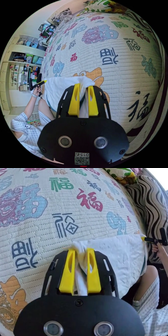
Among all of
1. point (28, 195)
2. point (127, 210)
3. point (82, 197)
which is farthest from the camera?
point (127, 210)

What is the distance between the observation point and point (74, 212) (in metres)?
0.228

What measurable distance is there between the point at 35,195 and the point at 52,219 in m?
0.130

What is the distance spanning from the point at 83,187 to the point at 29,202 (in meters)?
0.269

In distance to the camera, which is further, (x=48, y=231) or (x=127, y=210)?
(x=127, y=210)

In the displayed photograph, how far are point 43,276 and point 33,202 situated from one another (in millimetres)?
239

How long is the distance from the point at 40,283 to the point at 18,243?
126 millimetres

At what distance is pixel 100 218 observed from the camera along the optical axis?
27.8 centimetres

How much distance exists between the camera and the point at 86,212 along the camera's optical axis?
25.1 cm

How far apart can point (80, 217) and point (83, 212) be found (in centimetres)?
2.9

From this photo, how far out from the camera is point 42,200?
0.179 m

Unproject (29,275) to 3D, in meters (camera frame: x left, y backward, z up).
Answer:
(0.141, -0.149, -0.065)

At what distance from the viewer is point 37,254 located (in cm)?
16.4

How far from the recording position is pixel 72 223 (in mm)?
220

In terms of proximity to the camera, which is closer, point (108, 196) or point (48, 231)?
point (48, 231)

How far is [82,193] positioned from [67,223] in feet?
0.602

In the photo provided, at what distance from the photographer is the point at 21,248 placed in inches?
5.71

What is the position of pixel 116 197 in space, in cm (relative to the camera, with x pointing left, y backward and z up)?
(-25.1, -41.1, 40.9)

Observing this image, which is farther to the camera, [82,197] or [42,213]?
[82,197]

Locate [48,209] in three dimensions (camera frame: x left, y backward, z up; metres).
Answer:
(0.115, -0.187, 0.137)

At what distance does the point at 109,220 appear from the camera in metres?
0.308

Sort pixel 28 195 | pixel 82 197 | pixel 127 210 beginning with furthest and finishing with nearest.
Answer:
pixel 127 210 > pixel 82 197 > pixel 28 195

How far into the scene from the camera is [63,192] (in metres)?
0.217
